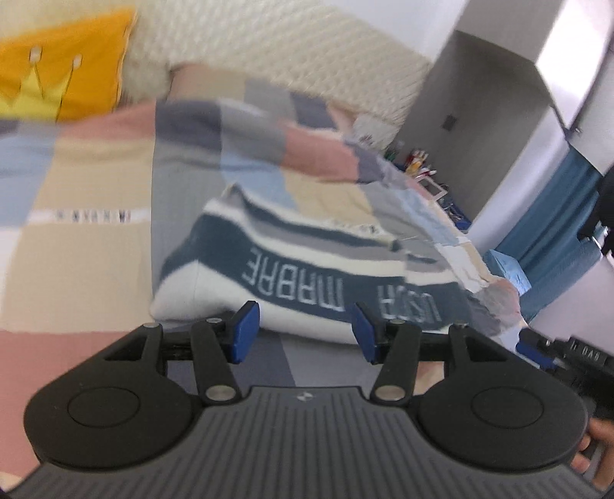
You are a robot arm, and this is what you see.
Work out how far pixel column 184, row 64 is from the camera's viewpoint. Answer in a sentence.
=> The distance from the camera to pixel column 184, row 64 is 71 cm.
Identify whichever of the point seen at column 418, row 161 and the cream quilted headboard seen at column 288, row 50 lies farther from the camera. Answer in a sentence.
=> Between the point seen at column 418, row 161 and the cream quilted headboard seen at column 288, row 50, the more distant from the lens is the point seen at column 418, row 161.
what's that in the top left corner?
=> a yellow pillow with a crown design
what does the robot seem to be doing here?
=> probably folding or handling clothing
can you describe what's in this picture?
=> a gripper's view of a bed with a colorful patchwork cover, a striped piece of clothing laid on it, a yellow pillow at the top left and a blue curtain off to the right.
